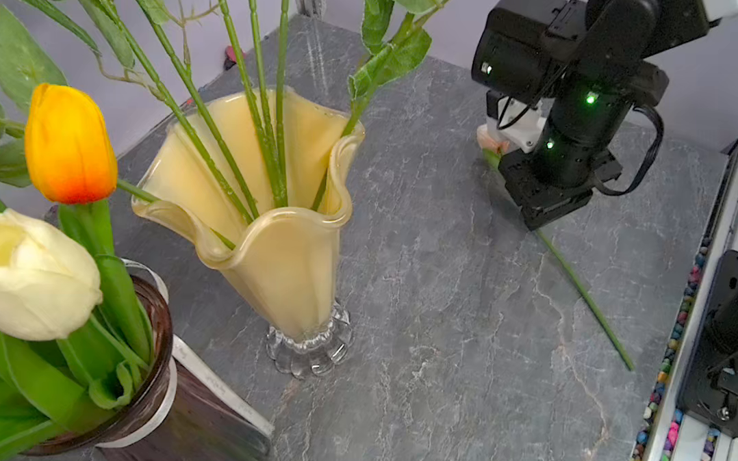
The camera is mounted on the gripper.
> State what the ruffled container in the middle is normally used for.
Holding and displaying flowers
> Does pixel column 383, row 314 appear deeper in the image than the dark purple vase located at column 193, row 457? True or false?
True.
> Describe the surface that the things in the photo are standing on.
They are on a grey, stone-look surface with pale veins running through it.
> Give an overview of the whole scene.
A pale yellow vase with a ruffled rim and a clear base stands on a grey marbled surface, holding several green stems. At the left, an orange tulip and a white tulip stand in a dark container. At the upper right, a black robotic arm with green lights is over a single flower stem lying on the surface.
